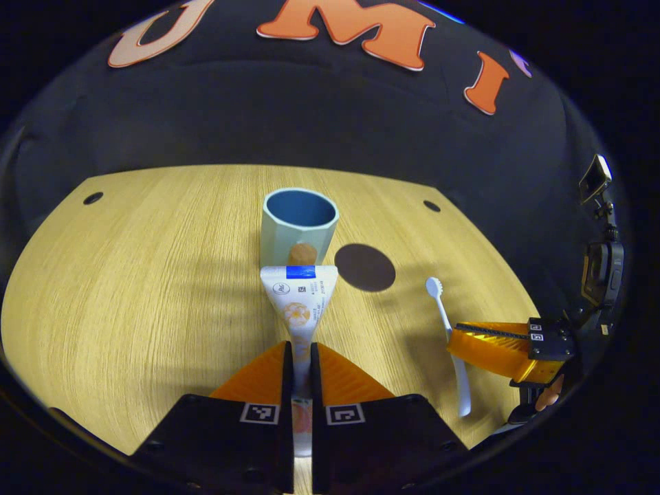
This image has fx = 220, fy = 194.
Query: In this picture, how far from the camera is the light wooden desk located at (145, 295)?
Result: 18.1 cm
Query: What's the z-distance of the spot at (145, 353) from the camera?
Result: 13.7 cm
Query: I'd like to know which is nearer the camera: the spot at (433, 238) or the spot at (132, 273).
Result: the spot at (132, 273)
Query: Is the spot at (194, 220) or is the spot at (374, 154) the farther one from the camera?
Result: the spot at (374, 154)
Query: Tell me how far into the scene the spot at (198, 168) sits, measured from the camera.
Result: 39.9 cm
